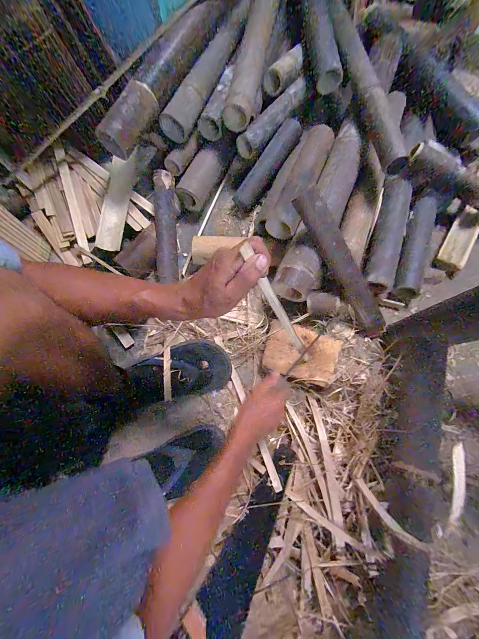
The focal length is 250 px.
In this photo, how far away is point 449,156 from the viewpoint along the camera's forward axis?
0.653m

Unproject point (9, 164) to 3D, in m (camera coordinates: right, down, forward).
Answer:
(-0.534, -0.361, 0.590)

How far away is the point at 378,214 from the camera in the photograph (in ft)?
2.079

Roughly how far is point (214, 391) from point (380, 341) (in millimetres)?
415

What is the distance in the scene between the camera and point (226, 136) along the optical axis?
0.645 metres

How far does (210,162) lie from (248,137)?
11.2 cm

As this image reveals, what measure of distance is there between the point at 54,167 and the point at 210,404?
0.690 m

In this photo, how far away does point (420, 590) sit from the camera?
1.554 ft

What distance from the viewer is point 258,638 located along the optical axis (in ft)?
1.573

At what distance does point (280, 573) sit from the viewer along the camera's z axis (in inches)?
19.45

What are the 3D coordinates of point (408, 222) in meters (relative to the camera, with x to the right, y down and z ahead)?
(0.445, -0.255, 0.669)

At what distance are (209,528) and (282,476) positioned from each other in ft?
0.598

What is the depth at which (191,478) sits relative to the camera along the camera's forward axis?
526mm

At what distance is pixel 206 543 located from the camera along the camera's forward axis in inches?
20.19

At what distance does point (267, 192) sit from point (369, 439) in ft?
2.127

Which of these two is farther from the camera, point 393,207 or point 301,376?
point 393,207

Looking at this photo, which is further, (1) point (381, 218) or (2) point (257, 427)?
(1) point (381, 218)

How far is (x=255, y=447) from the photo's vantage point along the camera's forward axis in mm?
566

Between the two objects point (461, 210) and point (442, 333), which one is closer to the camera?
point (442, 333)

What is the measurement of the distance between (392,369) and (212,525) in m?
0.505

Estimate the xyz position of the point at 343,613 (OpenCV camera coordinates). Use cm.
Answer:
(18.9, 53.4, 46.1)
